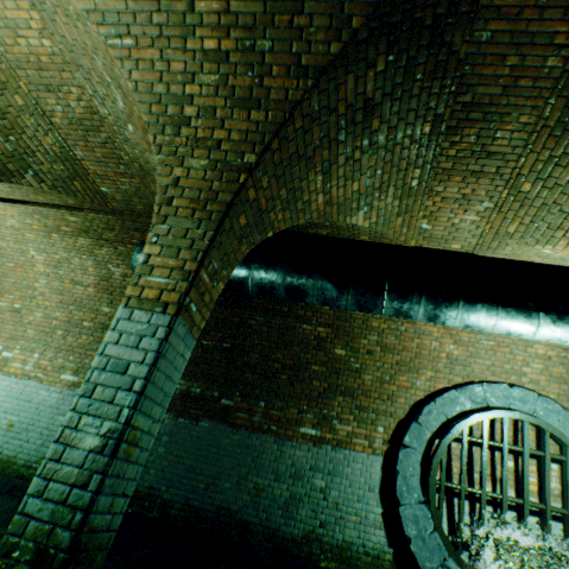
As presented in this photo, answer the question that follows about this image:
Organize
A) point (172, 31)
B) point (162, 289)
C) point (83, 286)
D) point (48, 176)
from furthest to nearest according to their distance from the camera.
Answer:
point (83, 286)
point (48, 176)
point (172, 31)
point (162, 289)

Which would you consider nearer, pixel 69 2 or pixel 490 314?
pixel 69 2

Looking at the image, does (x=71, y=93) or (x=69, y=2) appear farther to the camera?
(x=71, y=93)

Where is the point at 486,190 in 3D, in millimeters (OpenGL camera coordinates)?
(2391, 1116, -4287)

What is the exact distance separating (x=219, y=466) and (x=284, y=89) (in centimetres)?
630

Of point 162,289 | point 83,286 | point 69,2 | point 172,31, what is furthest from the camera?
point 83,286

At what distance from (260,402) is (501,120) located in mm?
6012

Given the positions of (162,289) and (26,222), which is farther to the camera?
(26,222)

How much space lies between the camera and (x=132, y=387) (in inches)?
102

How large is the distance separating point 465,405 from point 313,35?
617 centimetres

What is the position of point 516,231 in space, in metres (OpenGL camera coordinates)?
(2.93, 0.68, -4.61)

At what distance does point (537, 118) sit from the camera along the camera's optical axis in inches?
133

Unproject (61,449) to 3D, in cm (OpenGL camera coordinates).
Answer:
(-134, -98, -247)

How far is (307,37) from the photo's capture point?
2.90m

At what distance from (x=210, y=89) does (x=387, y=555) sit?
6.84 meters

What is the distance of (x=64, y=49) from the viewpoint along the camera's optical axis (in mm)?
4038

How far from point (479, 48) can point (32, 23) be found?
443 cm

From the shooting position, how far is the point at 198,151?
129 inches

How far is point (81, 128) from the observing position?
5092mm

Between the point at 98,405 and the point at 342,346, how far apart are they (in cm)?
525

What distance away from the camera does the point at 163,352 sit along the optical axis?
273 cm

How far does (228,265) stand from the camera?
345cm

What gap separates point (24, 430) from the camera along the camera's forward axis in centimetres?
778
